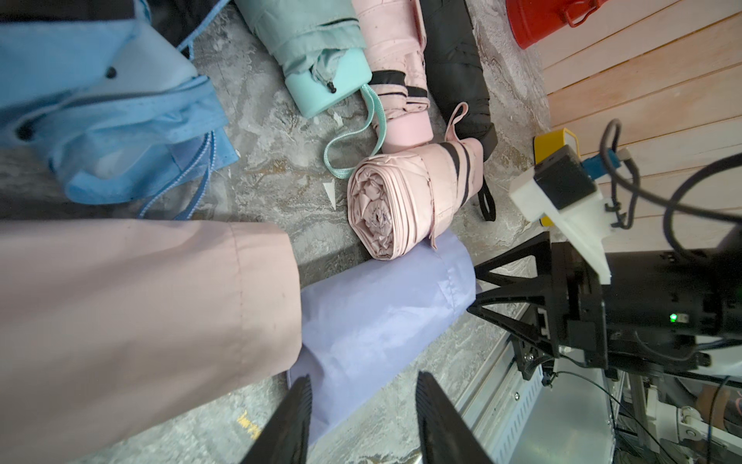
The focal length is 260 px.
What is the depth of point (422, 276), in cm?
17.6
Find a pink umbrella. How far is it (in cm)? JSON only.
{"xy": [401, 200], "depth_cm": 16.0}
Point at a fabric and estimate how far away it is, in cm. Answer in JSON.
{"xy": [361, 321], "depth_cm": 14.6}
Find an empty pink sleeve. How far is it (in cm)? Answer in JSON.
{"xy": [141, 313], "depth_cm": 9.1}
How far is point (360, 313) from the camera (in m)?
0.148
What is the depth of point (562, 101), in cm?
55.0
